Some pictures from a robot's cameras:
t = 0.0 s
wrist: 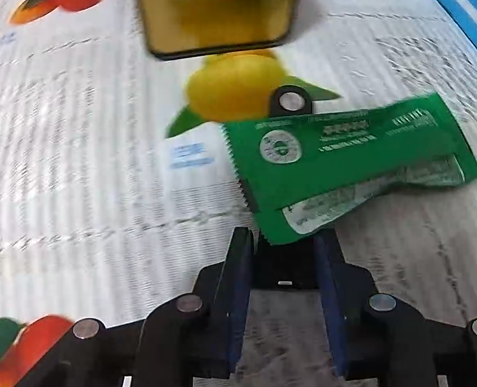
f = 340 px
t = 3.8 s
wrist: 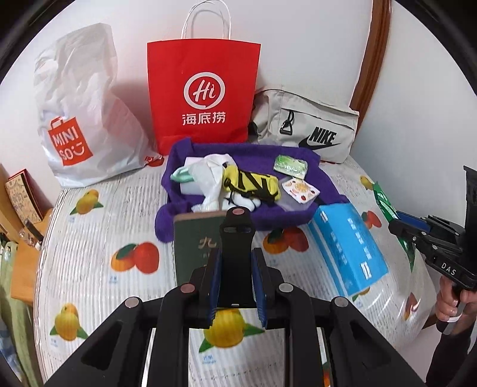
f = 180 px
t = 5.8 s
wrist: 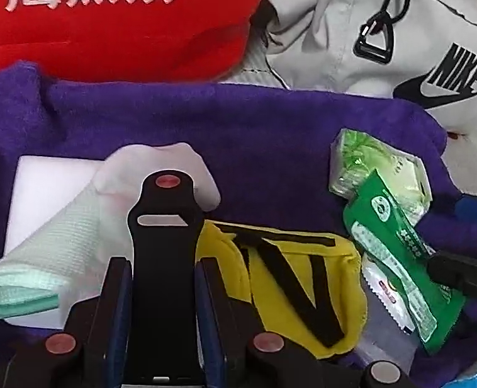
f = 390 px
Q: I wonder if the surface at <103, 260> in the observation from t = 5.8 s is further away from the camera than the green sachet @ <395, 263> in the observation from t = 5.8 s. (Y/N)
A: N.
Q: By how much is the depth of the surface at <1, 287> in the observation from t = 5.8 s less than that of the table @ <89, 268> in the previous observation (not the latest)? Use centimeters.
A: 9
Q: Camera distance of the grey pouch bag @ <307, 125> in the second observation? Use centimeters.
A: 40
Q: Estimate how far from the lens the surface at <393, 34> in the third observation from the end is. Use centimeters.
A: 19
